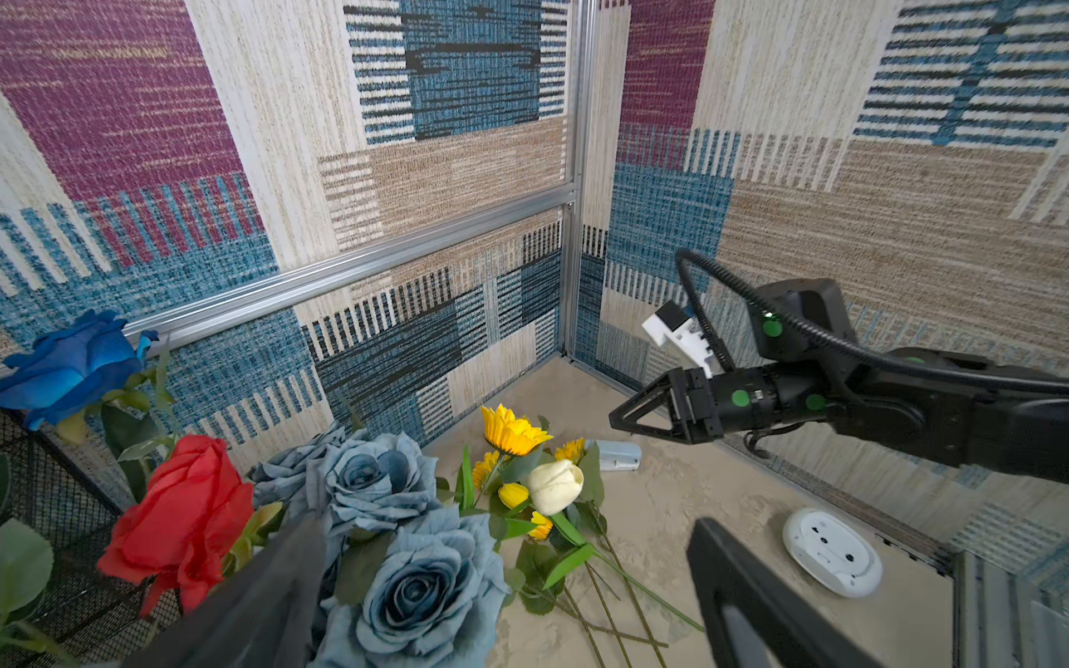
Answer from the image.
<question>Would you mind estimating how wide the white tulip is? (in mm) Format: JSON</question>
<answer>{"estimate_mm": 45}</answer>
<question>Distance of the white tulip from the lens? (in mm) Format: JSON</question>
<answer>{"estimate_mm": 292}</answer>
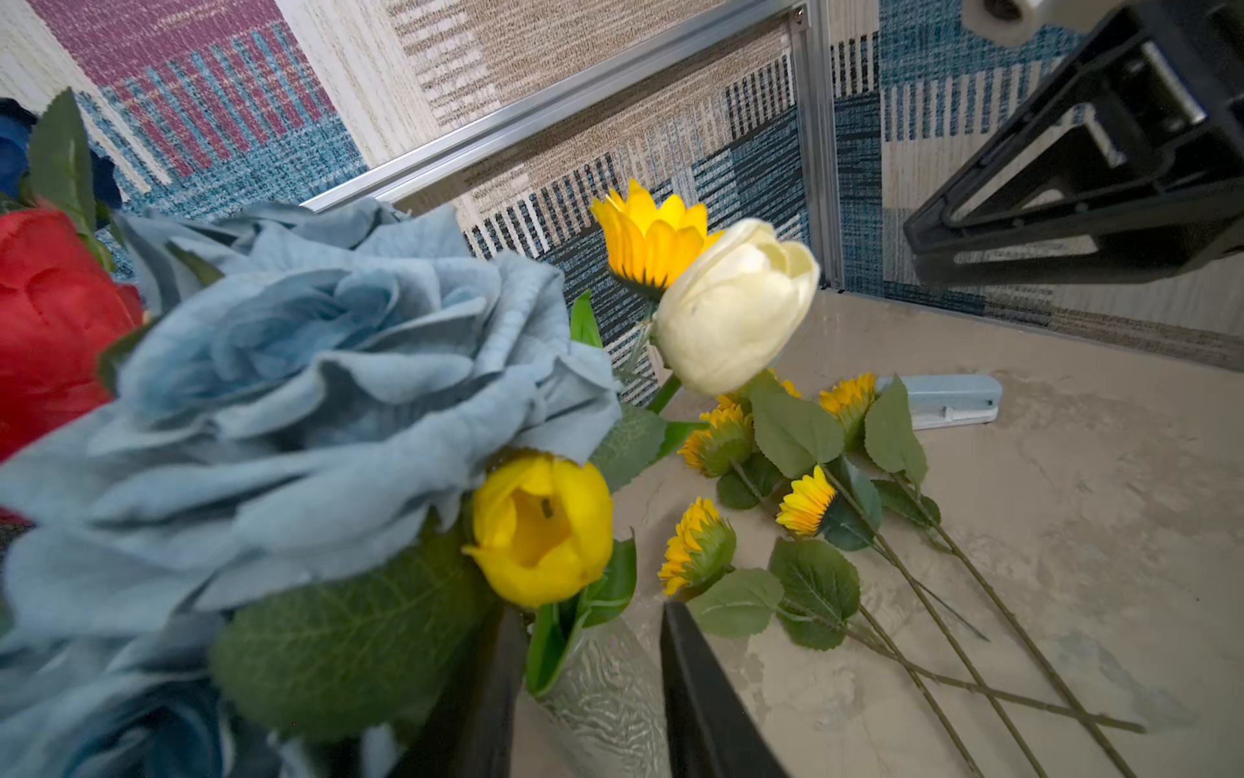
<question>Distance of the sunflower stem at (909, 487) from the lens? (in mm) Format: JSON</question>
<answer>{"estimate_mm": 390}</answer>
